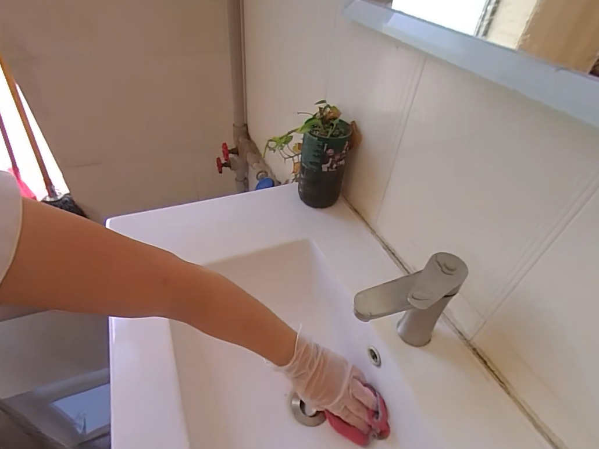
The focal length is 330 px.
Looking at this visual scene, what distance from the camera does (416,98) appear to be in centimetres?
47.3

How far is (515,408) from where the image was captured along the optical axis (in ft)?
1.340

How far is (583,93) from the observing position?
0.269 meters

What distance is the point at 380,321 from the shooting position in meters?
0.520

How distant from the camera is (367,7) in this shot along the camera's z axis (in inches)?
19.19

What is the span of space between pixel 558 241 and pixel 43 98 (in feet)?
5.000

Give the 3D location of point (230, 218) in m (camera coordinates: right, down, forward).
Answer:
(-0.148, -0.012, 0.701)

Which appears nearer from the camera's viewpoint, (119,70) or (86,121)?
(119,70)

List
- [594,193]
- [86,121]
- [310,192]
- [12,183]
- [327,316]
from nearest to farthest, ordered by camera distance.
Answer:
[12,183], [594,193], [327,316], [310,192], [86,121]

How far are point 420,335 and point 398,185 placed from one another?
0.840 ft

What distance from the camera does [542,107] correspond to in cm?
29.8

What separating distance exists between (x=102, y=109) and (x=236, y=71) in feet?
1.849

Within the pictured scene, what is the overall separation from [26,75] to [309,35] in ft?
3.287

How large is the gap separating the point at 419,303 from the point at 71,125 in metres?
1.440

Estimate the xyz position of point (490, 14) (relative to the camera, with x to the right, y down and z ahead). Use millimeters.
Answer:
(1191, -1311, 2044)

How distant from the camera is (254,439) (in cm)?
46.8

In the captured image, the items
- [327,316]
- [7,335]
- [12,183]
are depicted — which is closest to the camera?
[12,183]

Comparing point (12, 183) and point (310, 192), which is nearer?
point (12, 183)

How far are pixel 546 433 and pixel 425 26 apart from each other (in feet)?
1.701

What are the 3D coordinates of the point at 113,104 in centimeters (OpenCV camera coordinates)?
(-70.4, -45.3, 124.2)

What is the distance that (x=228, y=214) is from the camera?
2.296 ft

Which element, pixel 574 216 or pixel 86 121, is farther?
pixel 86 121

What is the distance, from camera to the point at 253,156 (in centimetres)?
116.5
